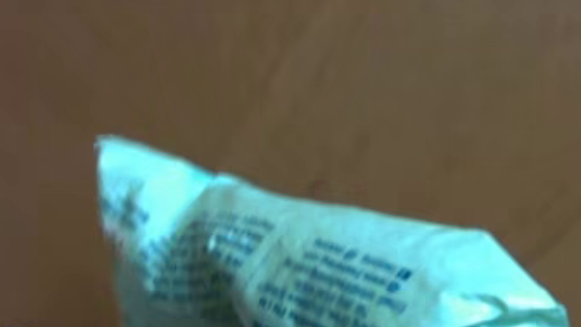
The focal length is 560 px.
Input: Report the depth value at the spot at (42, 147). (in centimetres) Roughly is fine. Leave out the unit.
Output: 30
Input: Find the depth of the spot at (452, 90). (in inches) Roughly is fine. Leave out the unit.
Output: 9
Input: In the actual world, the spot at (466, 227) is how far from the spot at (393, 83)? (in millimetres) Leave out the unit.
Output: 74
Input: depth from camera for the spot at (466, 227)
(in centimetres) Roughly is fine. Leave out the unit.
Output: 25
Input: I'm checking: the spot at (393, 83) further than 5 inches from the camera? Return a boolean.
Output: true
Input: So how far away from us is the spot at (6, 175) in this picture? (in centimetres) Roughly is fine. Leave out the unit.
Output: 32
